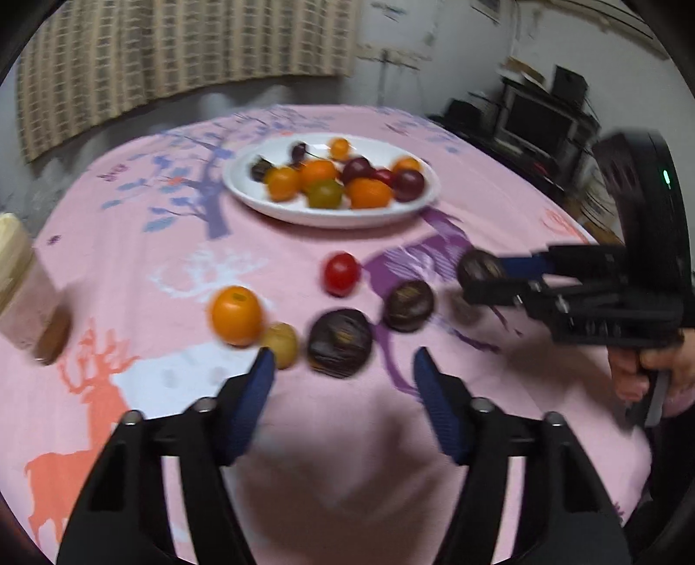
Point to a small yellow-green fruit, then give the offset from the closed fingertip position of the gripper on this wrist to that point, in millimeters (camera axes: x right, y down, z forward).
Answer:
[281, 344], offset (-35, -1, 17)

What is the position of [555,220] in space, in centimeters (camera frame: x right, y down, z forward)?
(35.1, -10.9, 33.1)

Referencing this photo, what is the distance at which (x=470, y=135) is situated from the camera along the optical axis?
99.0cm

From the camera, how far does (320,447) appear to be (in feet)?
0.415

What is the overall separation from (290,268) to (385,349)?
99 mm

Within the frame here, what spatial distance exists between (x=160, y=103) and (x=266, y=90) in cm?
43.2

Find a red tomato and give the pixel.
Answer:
[341,273]

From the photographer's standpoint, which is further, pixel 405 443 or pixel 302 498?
pixel 405 443

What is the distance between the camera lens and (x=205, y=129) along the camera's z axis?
457 millimetres

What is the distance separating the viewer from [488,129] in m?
1.241

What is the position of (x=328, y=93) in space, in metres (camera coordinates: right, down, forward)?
(-0.070, -0.838, 0.945)

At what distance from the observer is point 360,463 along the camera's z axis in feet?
0.399

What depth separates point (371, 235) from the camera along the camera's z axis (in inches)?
9.95

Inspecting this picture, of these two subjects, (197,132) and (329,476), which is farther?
(197,132)

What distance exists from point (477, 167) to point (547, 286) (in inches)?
15.94

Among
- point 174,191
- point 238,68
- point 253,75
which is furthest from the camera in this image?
point 253,75

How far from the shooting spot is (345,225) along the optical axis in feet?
0.750

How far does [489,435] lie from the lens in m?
0.057

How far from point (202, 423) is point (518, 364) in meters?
0.207
